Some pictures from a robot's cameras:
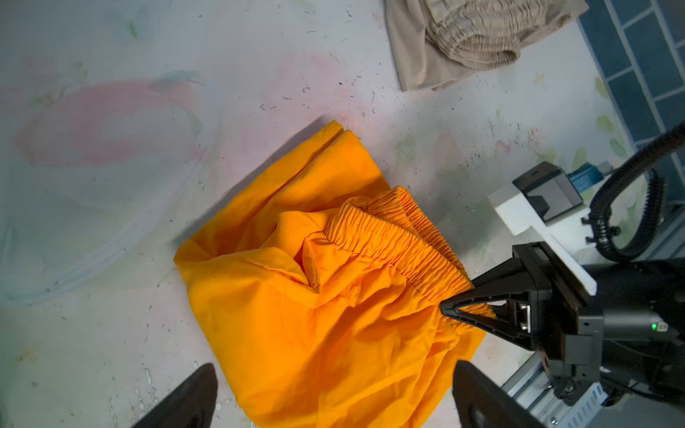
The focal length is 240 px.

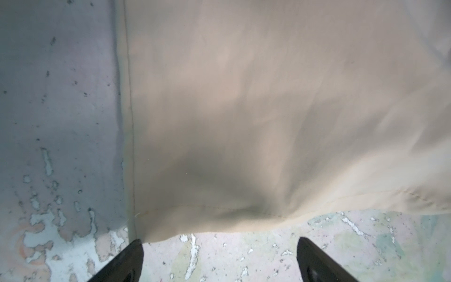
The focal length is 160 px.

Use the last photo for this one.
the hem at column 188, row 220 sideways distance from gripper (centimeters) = 2.3 left
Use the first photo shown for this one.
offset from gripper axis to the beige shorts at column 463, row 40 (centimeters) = 16.5 right, then 15.2 up
